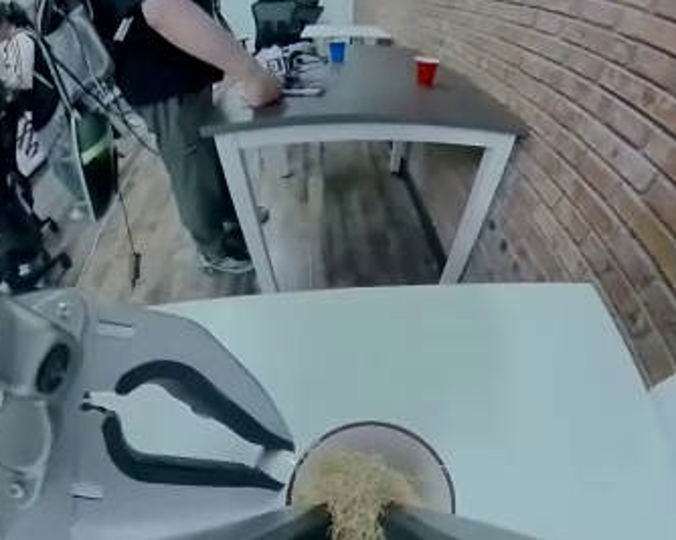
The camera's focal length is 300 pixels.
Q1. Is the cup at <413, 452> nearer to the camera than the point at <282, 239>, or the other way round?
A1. the cup at <413, 452>

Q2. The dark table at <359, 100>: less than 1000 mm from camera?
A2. yes

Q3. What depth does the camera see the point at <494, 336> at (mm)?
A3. about 265 mm

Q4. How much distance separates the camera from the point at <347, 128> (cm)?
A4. about 70.9 cm

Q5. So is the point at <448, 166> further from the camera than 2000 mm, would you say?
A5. no

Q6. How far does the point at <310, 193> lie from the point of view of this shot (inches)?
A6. about 67.0 in

